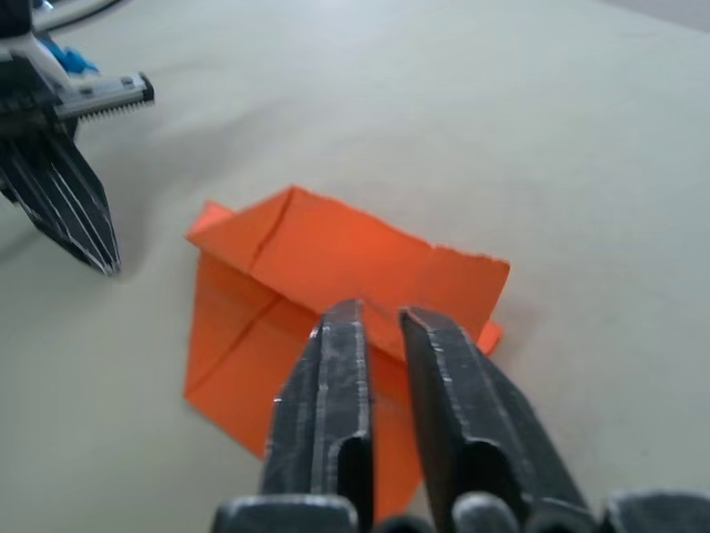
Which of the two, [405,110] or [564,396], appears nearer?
[564,396]

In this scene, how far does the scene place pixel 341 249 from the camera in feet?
0.506

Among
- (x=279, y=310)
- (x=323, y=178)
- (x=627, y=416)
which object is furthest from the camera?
(x=323, y=178)

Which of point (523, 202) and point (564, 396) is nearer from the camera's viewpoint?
point (564, 396)

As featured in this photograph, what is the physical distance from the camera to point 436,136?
0.207m

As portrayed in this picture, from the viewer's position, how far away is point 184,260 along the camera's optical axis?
0.604ft

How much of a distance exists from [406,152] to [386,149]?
10 millimetres

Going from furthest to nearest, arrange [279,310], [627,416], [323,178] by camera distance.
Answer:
[323,178], [279,310], [627,416]

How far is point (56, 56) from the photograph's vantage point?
0.205 metres

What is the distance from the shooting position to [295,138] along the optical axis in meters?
0.228

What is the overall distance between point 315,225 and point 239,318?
0.141ft

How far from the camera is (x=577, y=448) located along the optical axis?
0.368 ft

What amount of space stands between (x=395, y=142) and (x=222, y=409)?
0.140 metres

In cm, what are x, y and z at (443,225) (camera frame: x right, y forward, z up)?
(3.4, 17.0, 1.5)

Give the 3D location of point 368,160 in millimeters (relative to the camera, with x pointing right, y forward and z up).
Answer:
(6, 204, 48)

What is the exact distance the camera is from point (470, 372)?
69mm

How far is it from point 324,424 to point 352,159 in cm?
16.3

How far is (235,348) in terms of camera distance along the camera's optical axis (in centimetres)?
14.7

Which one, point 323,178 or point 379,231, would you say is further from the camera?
point 323,178

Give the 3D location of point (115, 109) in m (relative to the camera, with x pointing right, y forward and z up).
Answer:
(-0.114, 0.205, 0.073)

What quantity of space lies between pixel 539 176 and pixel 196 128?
18.9 cm

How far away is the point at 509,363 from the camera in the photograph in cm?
12.9

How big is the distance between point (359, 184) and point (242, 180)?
6.0 cm
